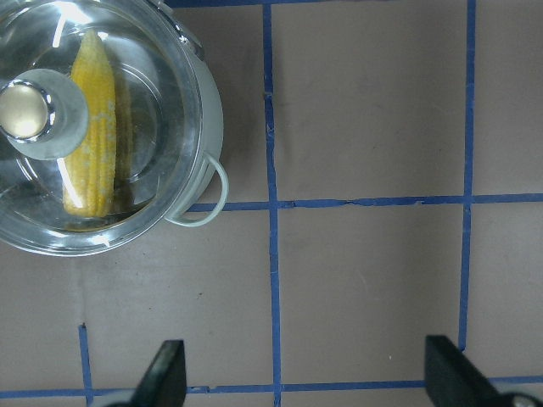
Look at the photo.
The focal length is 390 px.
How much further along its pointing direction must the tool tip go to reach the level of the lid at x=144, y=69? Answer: Around 11.1 in
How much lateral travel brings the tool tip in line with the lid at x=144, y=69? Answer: Left 5.9 in
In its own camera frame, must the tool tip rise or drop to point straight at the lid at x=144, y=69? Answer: Up
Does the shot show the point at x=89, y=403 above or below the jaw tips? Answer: Below
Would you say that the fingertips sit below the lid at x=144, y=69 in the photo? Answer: Yes
